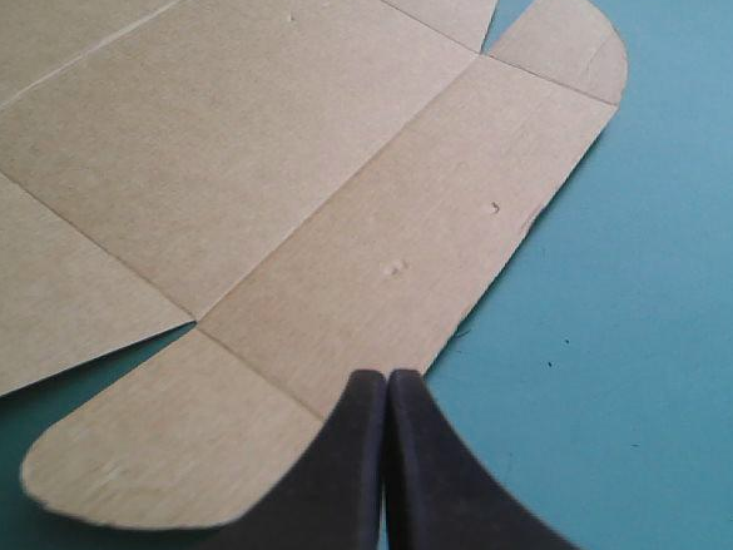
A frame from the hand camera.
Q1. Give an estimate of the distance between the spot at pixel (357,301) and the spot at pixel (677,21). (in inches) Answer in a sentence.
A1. The real-world distance between the spot at pixel (357,301) and the spot at pixel (677,21) is approximately 15.0 in.

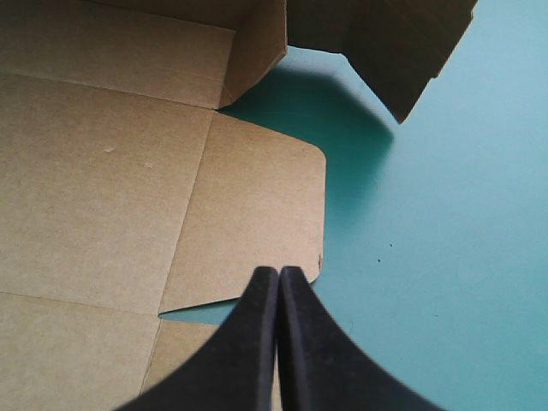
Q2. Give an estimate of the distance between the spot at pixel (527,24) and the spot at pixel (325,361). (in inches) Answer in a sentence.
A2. The real-world distance between the spot at pixel (527,24) and the spot at pixel (325,361) is approximately 23.4 in.

